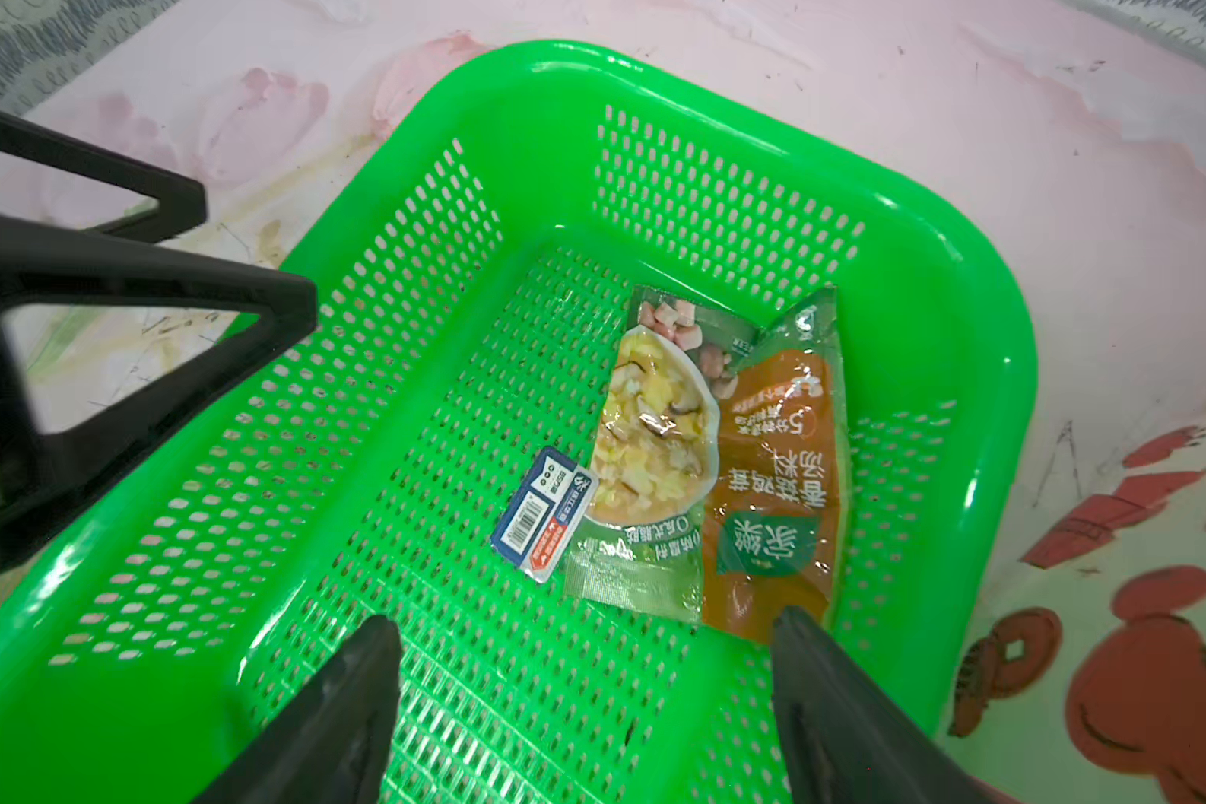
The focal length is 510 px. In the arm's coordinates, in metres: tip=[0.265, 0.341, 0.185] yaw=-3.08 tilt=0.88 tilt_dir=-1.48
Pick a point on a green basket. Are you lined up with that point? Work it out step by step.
Green basket: pixel (568, 176)
Going straight down, the gripper lands at: (594, 606)
Error right in the image ~ -0.013 m
Error up in the image ~ 0.199 m
Image right, in the arm's axes = (cos(yaw), sin(yaw)) = (cos(-3.08), sin(-3.08)) = (-0.998, -0.062)
Image up, in the arm's axes = (-sin(yaw), cos(yaw)) = (0.062, -0.998)
Move = error right * image right + error up * image up = -0.013 * (-0.998, -0.062) + 0.199 * (0.062, -0.998) = (0.025, -0.198) m
New position = tip + move = (0.265, 0.341) + (0.025, -0.198) = (0.290, 0.143) m
Length of the move = sqrt(0.025**2 + (-0.198)**2) = 0.200 m
Lined up (within 0.02 m)? 0.200 >= 0.02, so no
